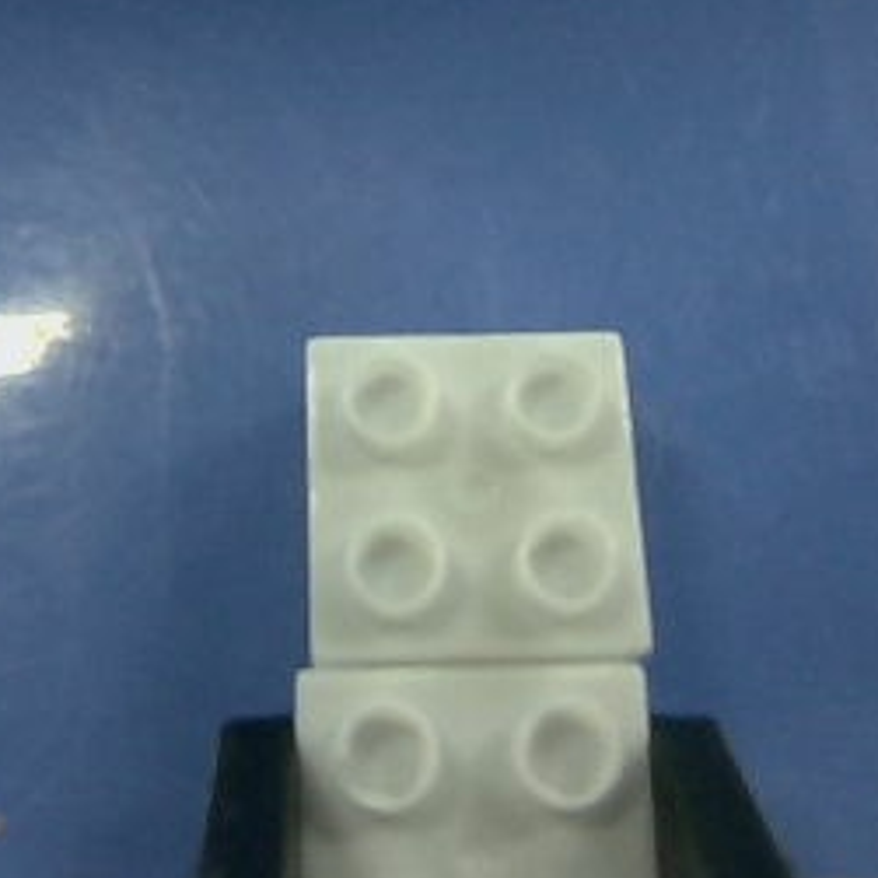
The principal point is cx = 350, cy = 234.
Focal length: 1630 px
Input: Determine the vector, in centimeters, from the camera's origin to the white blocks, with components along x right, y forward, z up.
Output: (1.2, 15.3, -2.8)
